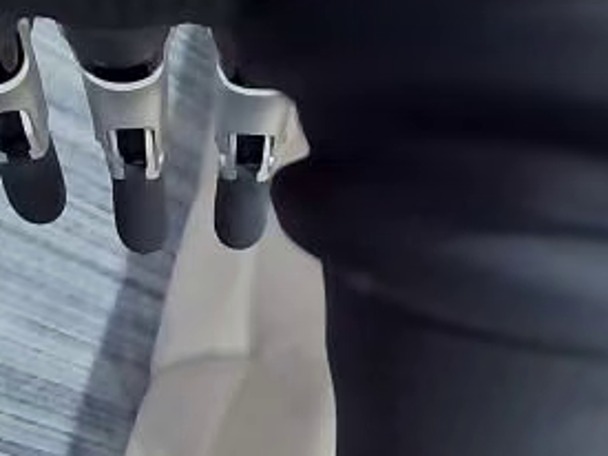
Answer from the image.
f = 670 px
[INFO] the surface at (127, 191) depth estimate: 0.175 m
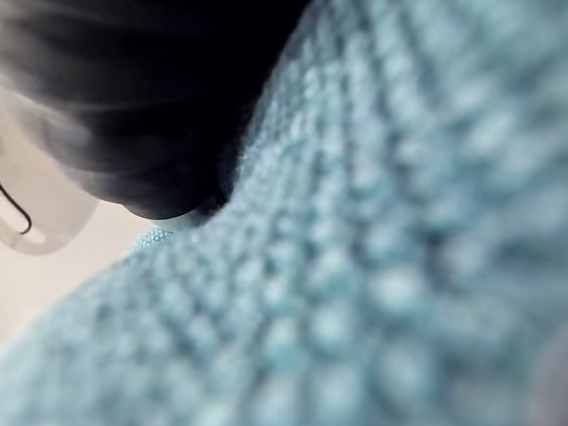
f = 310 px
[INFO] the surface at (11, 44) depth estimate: 0.054 m
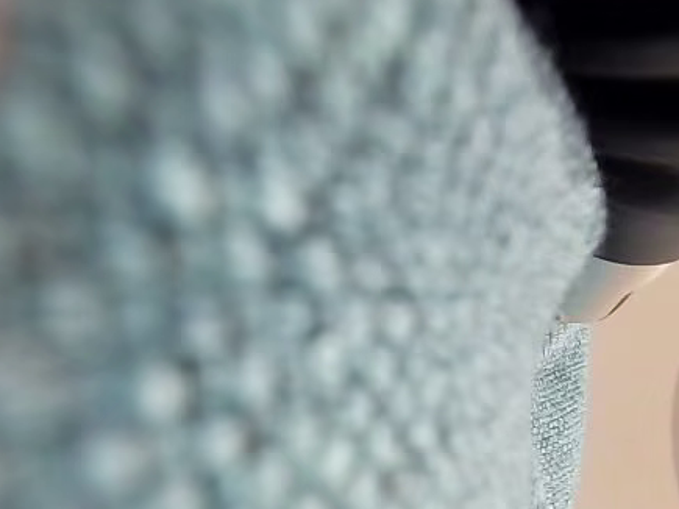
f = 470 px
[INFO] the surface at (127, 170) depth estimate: 0.041 m
